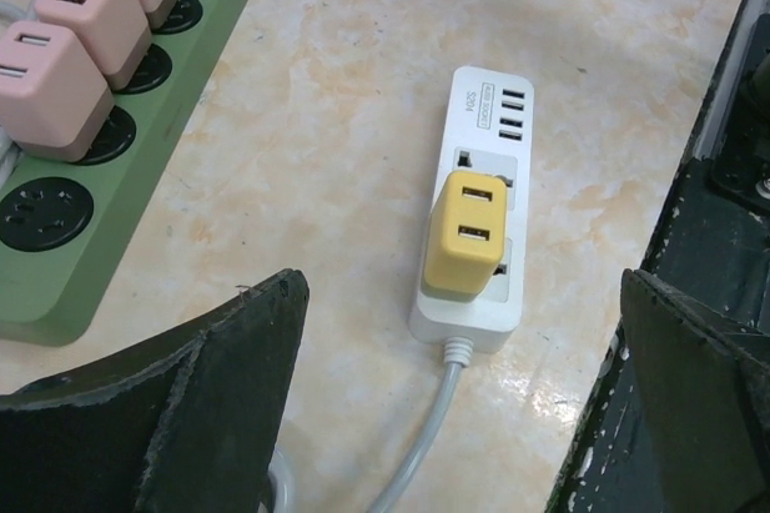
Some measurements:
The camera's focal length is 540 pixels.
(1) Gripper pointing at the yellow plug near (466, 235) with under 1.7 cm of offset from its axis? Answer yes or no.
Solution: No.
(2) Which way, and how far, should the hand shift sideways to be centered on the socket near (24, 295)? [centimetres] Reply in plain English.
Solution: Approximately 17.5 cm left.
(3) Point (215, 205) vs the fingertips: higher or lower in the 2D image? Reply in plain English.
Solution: In the 2D image, point (215, 205) appears higher than the fingertips.
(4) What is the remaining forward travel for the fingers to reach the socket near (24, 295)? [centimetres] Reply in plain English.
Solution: About 3.0 cm.
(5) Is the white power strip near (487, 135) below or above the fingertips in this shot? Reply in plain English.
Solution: In the shot, the white power strip near (487, 135) is above the fingertips.
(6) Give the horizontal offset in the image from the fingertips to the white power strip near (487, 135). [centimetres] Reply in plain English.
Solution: My estimate is 1.4 cm right.
